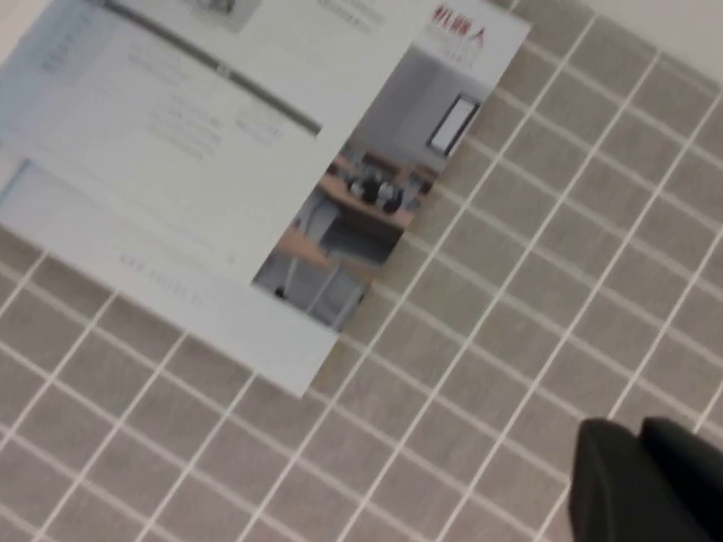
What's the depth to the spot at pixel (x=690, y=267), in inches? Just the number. 17.2
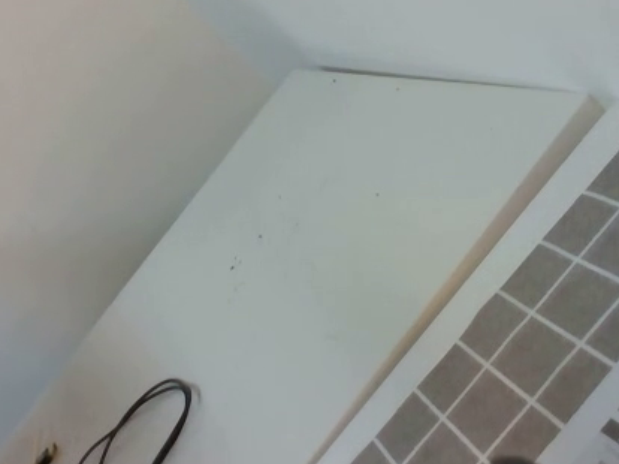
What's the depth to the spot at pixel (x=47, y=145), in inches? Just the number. 43.4
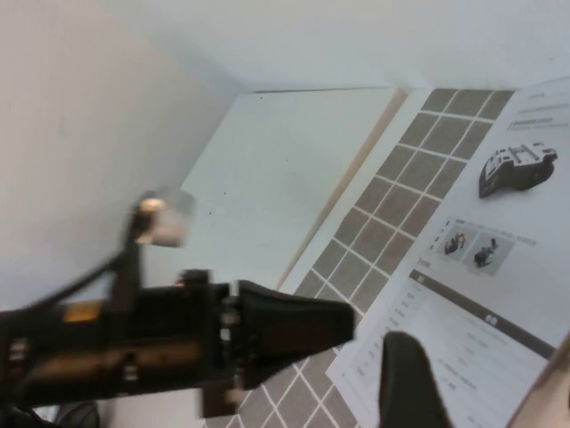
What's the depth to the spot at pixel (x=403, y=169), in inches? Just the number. 20.5
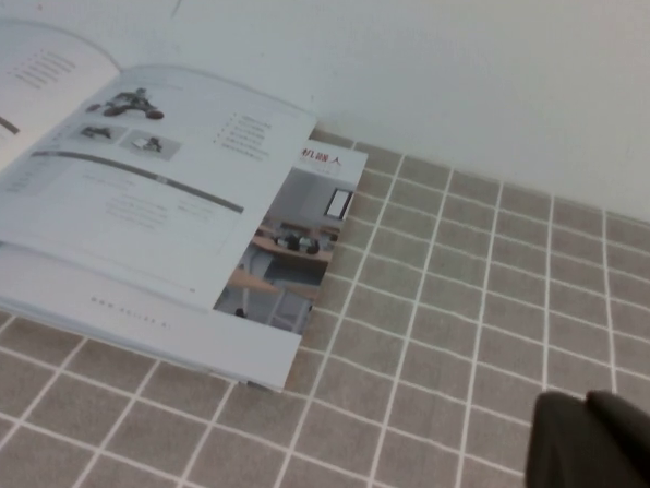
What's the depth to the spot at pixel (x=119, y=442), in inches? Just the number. 14.3
